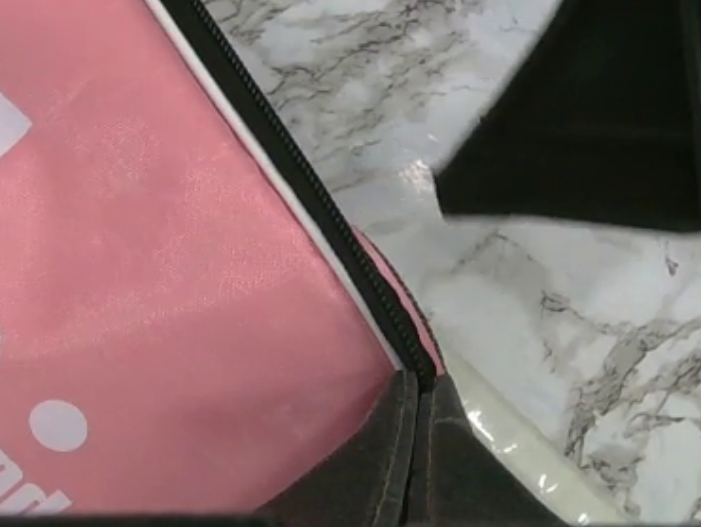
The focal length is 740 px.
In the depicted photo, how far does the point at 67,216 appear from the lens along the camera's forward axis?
0.166 metres

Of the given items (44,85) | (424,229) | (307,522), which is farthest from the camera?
(424,229)

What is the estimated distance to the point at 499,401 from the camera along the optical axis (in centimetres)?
28.5

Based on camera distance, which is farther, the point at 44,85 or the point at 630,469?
the point at 630,469

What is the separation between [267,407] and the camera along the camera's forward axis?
0.498ft

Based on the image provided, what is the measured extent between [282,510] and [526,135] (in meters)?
0.129

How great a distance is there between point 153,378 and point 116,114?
0.057 meters

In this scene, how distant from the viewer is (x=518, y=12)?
0.332 m

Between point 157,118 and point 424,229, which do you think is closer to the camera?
point 157,118

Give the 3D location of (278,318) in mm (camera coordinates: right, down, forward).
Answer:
(-14, 11, 152)

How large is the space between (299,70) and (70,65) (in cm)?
13.5

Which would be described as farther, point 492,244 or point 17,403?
point 492,244

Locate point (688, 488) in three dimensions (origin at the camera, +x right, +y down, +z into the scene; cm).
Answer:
(14.8, 9.9, 30.3)

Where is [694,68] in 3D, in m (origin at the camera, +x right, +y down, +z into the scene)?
(0.070, -0.040, 0.145)

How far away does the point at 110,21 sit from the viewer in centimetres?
16.8

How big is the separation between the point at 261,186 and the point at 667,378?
232 millimetres

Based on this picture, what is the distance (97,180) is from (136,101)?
19 mm

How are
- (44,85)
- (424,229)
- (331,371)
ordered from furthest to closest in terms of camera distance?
(424,229) → (44,85) → (331,371)

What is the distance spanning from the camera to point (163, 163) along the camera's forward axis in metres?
0.163

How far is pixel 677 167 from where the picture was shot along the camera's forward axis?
6.51 inches

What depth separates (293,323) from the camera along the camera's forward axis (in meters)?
0.151

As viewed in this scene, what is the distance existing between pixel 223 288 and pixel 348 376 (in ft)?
0.103

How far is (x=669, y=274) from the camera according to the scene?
32.5cm
